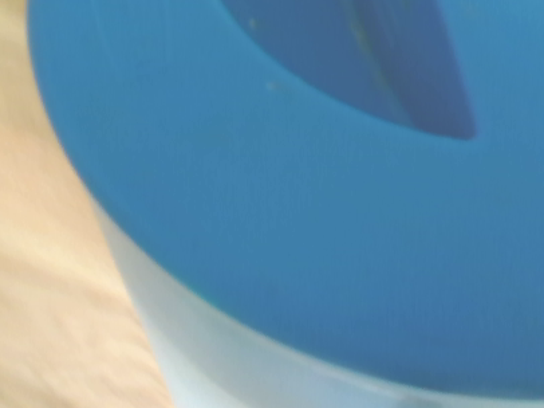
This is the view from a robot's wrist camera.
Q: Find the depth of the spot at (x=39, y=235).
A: 0.398 m
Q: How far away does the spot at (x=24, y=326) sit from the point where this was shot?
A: 0.397 m
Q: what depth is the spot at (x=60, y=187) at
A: 0.399 m
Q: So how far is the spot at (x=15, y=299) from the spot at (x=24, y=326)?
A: 0.014 m
